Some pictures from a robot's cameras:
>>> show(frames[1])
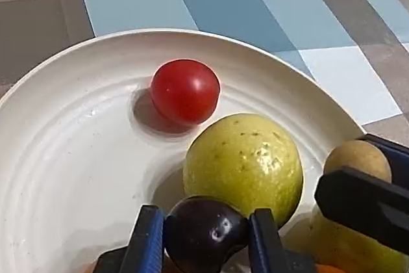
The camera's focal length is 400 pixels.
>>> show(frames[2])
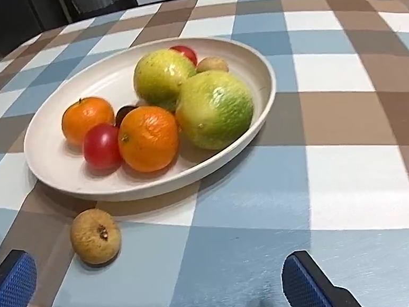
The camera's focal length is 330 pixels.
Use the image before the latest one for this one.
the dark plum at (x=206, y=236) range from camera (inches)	4.8
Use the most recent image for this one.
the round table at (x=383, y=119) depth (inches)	8.3
